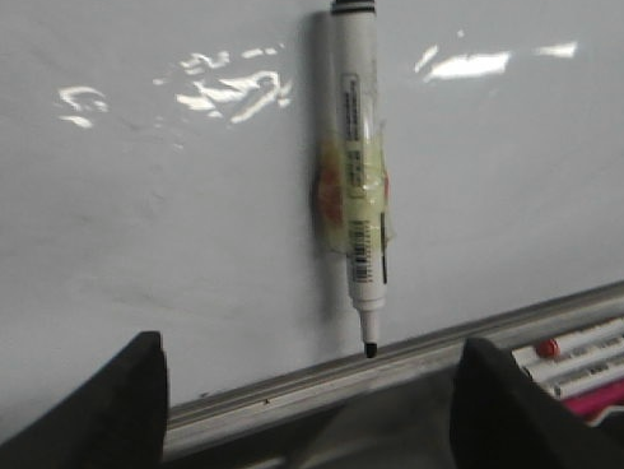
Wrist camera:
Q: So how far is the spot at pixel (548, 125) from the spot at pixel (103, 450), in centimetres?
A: 27.0cm
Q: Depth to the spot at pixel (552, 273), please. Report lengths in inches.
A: 12.5in
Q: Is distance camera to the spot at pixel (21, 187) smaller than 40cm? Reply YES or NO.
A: YES
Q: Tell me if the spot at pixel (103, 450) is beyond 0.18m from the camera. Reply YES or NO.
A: NO
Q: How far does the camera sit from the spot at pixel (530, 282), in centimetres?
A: 31.3cm
